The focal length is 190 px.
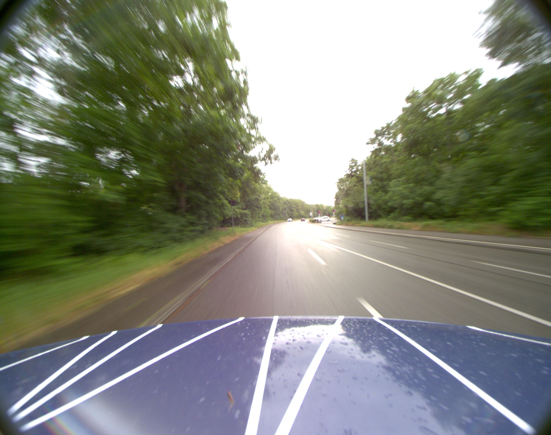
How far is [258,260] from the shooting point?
25.2 ft

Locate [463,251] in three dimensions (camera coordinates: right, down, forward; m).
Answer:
(8.13, 1.39, 8.44)

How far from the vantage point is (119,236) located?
23.2 ft

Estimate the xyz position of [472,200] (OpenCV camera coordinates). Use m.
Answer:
(13.91, -1.38, 13.77)

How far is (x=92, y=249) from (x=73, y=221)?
970 millimetres

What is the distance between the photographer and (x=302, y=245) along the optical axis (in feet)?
38.2

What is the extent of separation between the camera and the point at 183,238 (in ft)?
33.0

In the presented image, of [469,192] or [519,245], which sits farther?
[469,192]

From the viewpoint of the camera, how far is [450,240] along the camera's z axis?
10976 millimetres

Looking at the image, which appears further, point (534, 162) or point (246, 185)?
point (246, 185)

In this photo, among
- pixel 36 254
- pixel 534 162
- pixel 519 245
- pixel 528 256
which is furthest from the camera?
pixel 534 162

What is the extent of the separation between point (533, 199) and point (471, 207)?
3.25 metres

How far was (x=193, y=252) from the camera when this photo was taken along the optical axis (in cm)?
738

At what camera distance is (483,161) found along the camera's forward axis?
51.8 feet

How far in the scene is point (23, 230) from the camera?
12.2ft

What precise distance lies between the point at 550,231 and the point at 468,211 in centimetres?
514

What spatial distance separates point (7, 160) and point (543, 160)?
2062 centimetres

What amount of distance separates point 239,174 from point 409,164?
2096 cm

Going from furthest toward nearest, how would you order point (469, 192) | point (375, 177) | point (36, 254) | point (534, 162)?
point (375, 177)
point (469, 192)
point (534, 162)
point (36, 254)

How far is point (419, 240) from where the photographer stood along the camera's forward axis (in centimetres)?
1227

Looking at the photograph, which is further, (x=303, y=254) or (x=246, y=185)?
(x=246, y=185)

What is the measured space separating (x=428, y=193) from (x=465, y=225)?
680 cm

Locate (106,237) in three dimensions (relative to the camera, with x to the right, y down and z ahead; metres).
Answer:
(-5.98, 0.64, 6.80)
